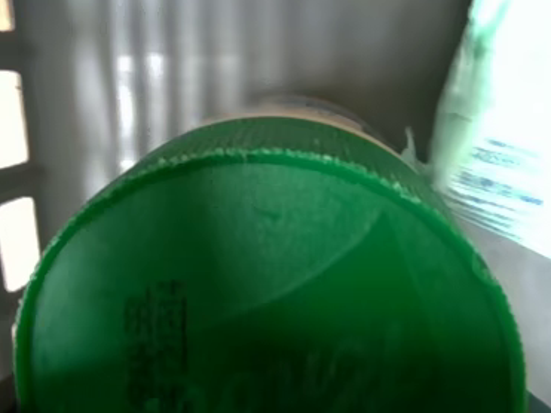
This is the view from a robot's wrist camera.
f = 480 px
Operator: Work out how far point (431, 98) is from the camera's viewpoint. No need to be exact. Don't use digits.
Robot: Thirteen centimetres
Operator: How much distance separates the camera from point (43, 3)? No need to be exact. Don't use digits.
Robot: Thirteen centimetres
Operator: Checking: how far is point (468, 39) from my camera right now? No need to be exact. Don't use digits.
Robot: Ten centimetres
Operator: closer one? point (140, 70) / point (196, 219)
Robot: Point (196, 219)
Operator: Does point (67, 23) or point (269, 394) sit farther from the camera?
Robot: Point (67, 23)
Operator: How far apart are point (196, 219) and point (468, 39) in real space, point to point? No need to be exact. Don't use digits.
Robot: Seven centimetres
